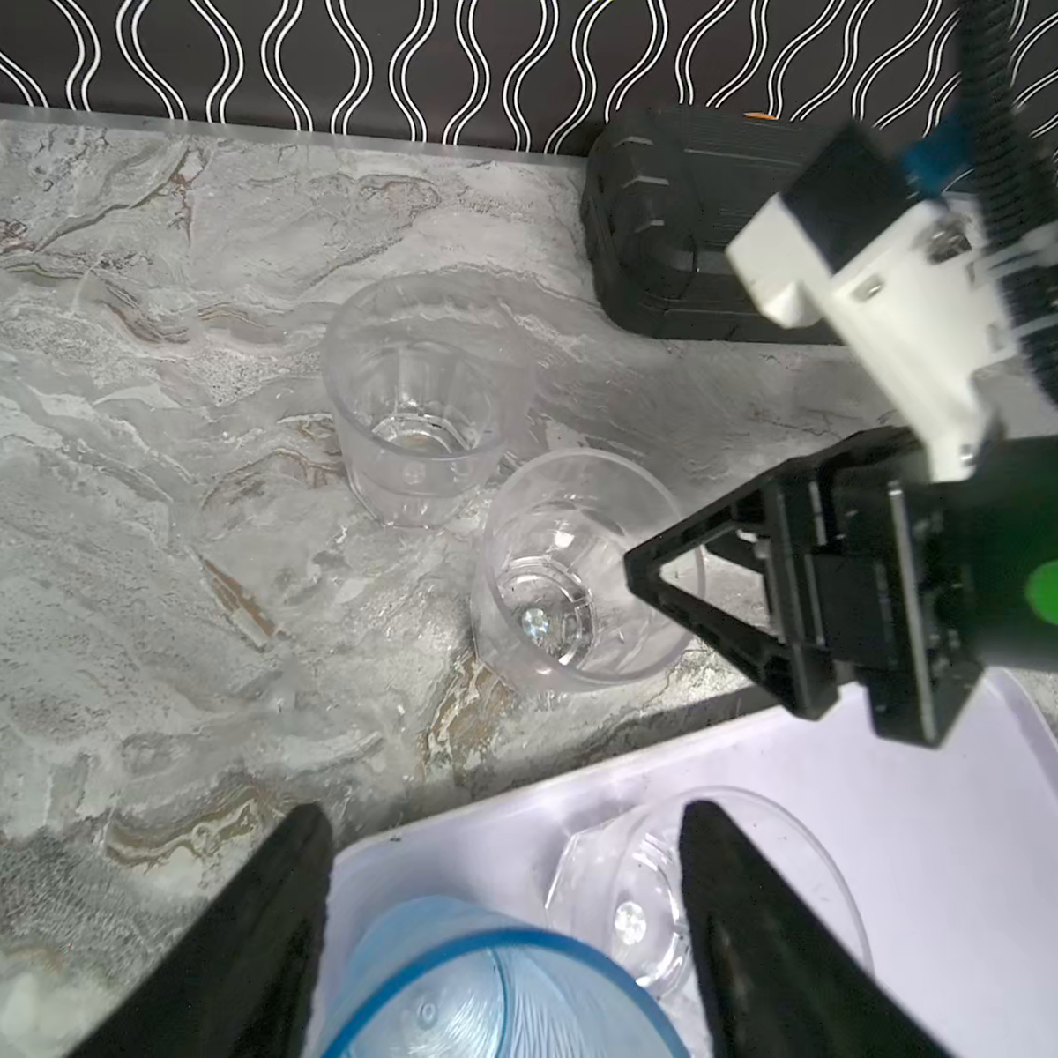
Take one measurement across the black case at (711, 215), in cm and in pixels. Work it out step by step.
Physical span ≈ 14.1 cm
Edge pixels: (707, 338), (716, 111)
Apparent span = sqrt((716 - 707)^2 + (338 - 111)^2) = 227 px
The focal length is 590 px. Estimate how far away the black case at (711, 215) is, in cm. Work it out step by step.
Depth = focal length * physical span / apparent span = 590 * 14.1 / 227 = 36.6 cm
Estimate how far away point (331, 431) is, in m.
0.309
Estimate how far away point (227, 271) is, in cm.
33.6
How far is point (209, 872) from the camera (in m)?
0.221
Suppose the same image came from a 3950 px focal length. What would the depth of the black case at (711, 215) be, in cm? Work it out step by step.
Depth = focal length * physical span / apparent span = 3950 * 14.1 / 227 = 245.4 cm
